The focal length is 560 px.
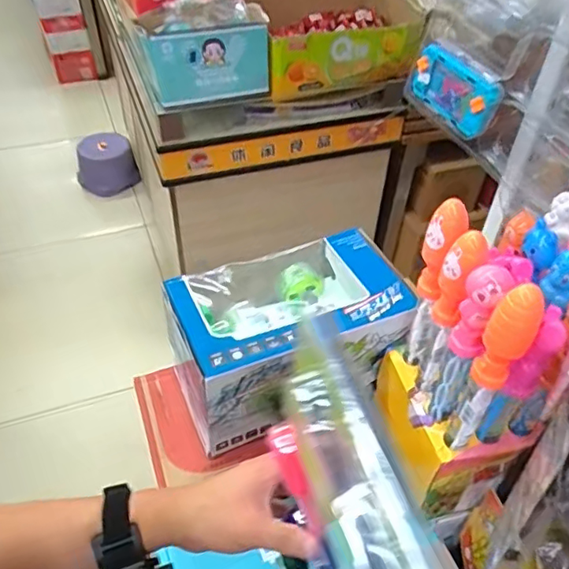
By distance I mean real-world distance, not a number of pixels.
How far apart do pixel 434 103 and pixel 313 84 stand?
2.447 feet

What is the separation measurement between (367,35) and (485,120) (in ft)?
2.68

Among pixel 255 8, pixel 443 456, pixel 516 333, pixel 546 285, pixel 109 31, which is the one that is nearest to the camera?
pixel 516 333

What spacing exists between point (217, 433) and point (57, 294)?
4.709 feet

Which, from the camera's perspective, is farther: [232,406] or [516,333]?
[232,406]

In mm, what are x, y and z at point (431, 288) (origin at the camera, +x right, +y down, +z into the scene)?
(157, 5, 596)

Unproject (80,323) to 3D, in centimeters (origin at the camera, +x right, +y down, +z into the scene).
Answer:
(-67.9, 13.0, 186.5)

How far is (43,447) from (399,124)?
4.735 ft

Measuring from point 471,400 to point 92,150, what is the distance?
2.24m

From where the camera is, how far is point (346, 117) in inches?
60.39

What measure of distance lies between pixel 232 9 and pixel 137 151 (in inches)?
47.60

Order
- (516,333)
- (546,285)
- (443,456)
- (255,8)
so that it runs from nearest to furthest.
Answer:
(516,333) < (546,285) < (443,456) < (255,8)

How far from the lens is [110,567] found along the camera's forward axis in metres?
0.44

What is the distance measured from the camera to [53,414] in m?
1.72

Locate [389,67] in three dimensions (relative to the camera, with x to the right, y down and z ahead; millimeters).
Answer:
(284, -586, 1509)

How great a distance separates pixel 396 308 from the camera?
0.68m

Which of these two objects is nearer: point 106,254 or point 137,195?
point 106,254

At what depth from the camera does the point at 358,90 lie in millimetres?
1499

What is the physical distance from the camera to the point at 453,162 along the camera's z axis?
1810 mm

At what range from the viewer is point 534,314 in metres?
0.45

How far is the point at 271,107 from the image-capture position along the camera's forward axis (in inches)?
56.48

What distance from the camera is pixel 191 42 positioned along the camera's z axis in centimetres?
125.2
